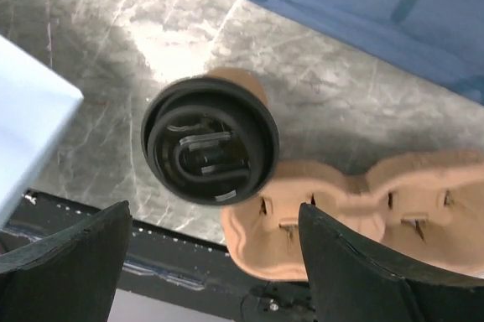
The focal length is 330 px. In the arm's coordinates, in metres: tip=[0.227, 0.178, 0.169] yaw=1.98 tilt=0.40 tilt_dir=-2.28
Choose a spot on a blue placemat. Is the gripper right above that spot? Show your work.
Blue placemat: at (425, 27)
Going straight down, the gripper lands at: (232, 157)
Gap right in the picture ≈ 0.120 m
Gap up in the picture ≈ 0.063 m
Picture right, in the arm's axes = (cos(yaw), sin(yaw)) = (cos(1.98), sin(1.98)) = (-0.398, 0.917)
Picture up, in the arm's axes = (-sin(yaw), cos(yaw)) = (-0.917, -0.398)
Move = gap right · picture right + gap up · picture up = 0.120 · (-0.398, 0.917) + 0.063 · (-0.917, -0.398) = (-0.106, 0.085) m
Target = tip + move = (0.227, 0.178) + (-0.106, 0.085) = (0.121, 0.263) m
Length of the move = √((-0.106)² + 0.085²) = 0.136 m
Lined up (within 0.02 m)? 0.136 ≥ 0.02, so no
